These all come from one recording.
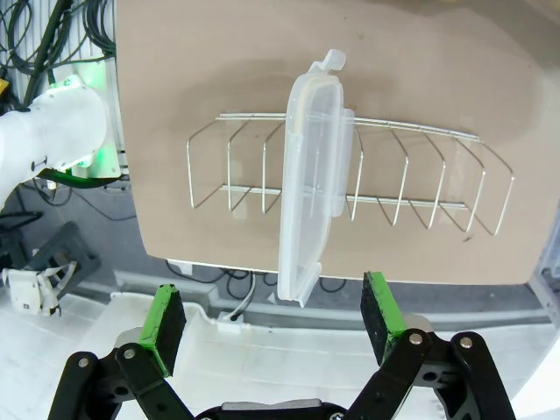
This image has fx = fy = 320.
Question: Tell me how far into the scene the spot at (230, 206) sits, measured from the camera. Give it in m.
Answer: 0.403 m

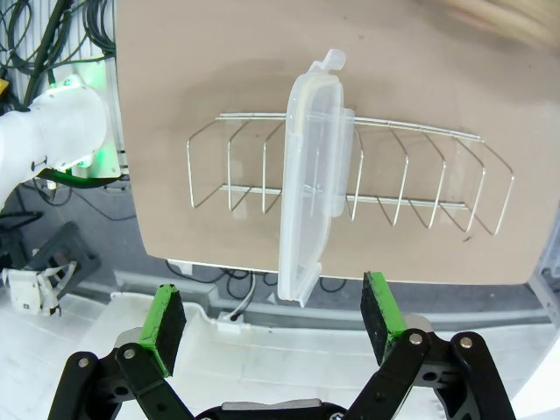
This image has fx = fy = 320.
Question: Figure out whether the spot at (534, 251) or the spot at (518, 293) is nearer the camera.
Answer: The spot at (534, 251)

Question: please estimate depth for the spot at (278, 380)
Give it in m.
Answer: 1.348 m

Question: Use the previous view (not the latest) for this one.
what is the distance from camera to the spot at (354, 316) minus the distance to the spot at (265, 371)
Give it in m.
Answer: 0.222 m

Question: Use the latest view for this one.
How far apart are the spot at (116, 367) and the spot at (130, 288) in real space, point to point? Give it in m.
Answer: 2.053 m

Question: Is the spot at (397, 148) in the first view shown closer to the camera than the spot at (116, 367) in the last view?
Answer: No

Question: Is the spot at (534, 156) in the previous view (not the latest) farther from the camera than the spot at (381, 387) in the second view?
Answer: Yes

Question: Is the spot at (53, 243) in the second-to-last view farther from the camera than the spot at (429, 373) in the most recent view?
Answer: Yes

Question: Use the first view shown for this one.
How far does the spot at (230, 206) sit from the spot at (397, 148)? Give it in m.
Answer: 0.216 m

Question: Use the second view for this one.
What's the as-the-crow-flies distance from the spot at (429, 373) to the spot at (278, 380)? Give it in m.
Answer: 1.466 m

